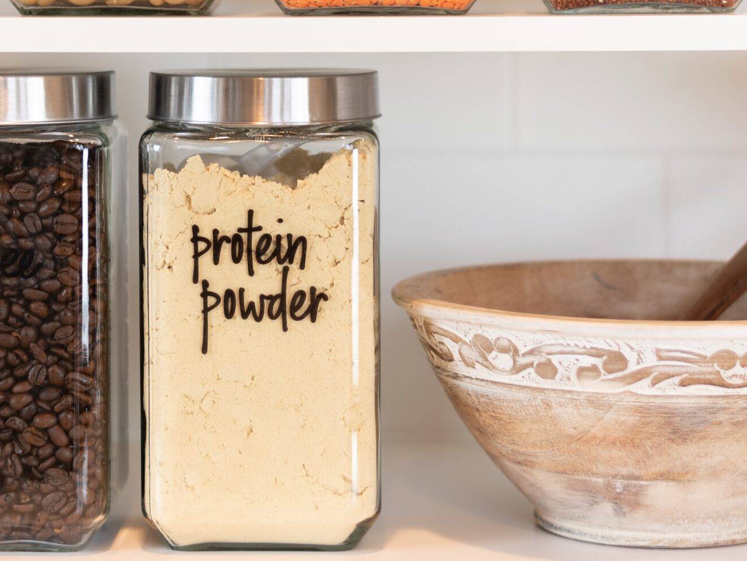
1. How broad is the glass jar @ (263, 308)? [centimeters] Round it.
11 cm, roughly.
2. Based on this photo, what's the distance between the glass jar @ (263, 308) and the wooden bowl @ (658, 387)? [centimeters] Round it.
About 19 cm.
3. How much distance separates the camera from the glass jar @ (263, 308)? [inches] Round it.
It's about 40 in away.
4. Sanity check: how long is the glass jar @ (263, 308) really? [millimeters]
I make the glass jar @ (263, 308) about 231 mm.
